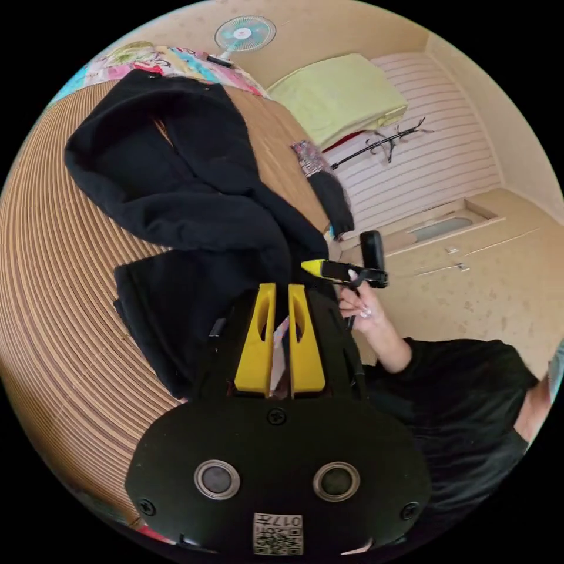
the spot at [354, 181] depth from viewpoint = 6.1 feet
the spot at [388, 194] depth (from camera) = 5.9 feet
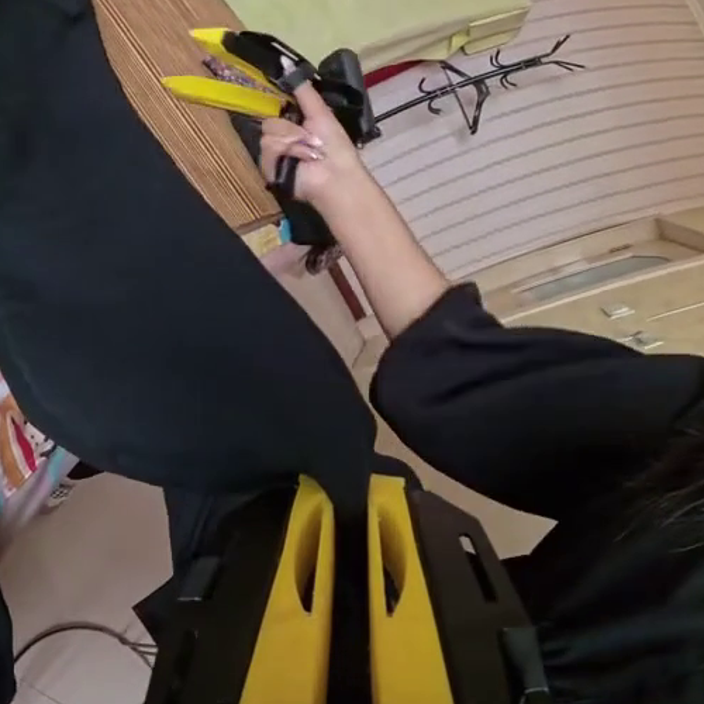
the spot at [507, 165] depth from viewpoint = 7.3 feet
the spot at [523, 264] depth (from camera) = 7.9 feet
